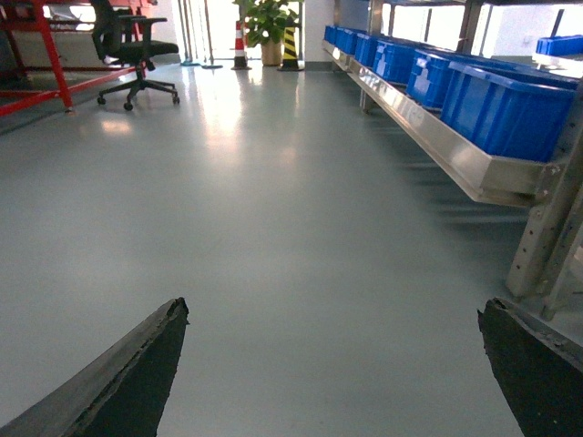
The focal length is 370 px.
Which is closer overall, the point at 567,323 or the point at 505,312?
the point at 505,312

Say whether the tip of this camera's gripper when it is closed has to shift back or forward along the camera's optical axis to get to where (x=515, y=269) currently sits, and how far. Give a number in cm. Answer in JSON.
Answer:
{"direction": "forward", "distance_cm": 83.4}

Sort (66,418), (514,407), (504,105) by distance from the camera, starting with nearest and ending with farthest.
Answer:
(66,418), (514,407), (504,105)

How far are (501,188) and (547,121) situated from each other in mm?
166

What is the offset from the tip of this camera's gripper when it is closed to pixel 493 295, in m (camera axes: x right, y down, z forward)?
(0.514, 0.164, 0.868)

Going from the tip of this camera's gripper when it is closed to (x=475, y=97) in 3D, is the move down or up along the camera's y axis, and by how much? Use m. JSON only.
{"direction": "up", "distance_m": 0.346}

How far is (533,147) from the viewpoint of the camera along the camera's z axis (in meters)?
0.821

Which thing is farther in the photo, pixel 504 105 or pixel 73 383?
pixel 504 105

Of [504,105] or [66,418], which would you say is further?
[504,105]

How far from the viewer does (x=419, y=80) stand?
1.336 meters

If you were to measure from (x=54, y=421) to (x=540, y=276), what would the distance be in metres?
1.055

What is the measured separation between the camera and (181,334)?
0.100 metres

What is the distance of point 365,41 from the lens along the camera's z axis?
2041 millimetres

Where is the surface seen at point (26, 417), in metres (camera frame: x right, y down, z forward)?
(-0.047, 0.033, 0.063)

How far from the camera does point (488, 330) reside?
0.316 ft

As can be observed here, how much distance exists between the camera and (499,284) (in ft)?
3.309

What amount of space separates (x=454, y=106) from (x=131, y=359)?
1104 millimetres

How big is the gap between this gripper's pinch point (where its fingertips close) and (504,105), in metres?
0.884

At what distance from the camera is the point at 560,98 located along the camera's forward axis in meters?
0.757

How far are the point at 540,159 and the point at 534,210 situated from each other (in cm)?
11.8

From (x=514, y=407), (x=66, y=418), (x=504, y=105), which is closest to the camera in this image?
(x=66, y=418)

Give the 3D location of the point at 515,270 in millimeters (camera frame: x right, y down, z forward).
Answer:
(562, 117, 936)

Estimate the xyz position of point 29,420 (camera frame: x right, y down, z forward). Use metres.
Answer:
(-0.045, 0.033, 0.062)

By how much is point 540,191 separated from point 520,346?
894 millimetres

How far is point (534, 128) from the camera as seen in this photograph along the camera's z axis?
0.799m

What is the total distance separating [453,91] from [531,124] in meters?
0.300

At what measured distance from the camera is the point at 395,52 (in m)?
1.569
